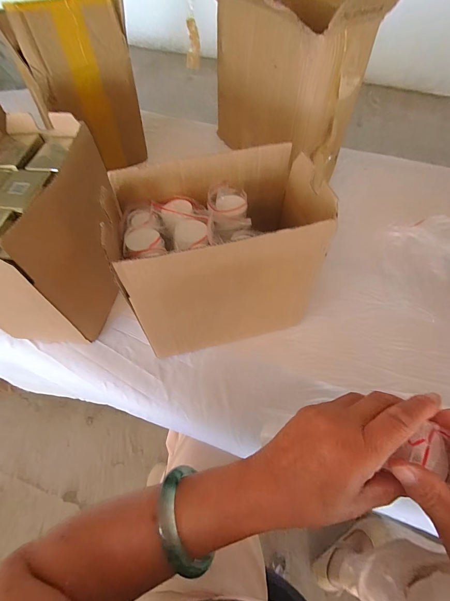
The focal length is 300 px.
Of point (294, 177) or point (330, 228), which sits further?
point (294, 177)

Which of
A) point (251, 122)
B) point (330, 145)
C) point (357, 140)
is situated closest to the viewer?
point (330, 145)

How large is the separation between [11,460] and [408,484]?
110.2 cm

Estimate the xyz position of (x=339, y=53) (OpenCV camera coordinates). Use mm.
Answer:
(173, -375, 453)

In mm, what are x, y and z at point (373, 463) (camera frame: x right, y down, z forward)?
(97, 107, 196)

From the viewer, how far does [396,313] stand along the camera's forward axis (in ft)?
1.58

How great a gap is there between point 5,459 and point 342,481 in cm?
108.2

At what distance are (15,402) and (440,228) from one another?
1285mm

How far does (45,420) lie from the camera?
3.187 ft

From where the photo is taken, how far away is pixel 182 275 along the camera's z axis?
303mm

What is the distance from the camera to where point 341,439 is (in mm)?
205

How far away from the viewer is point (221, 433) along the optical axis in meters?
0.40

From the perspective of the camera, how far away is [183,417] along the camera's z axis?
414mm

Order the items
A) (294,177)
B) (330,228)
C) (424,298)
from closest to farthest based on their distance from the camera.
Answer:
(330,228)
(294,177)
(424,298)

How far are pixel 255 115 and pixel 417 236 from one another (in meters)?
0.41

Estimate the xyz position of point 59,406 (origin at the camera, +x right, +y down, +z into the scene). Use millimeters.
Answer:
(-555, 355, 1001)

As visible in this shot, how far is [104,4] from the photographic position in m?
0.53

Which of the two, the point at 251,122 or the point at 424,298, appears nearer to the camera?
the point at 424,298

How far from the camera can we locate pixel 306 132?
54.1cm

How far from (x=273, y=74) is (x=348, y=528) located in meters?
1.10

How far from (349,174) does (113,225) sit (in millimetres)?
617

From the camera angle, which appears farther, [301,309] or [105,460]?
[105,460]

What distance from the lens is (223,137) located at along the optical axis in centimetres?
80.2
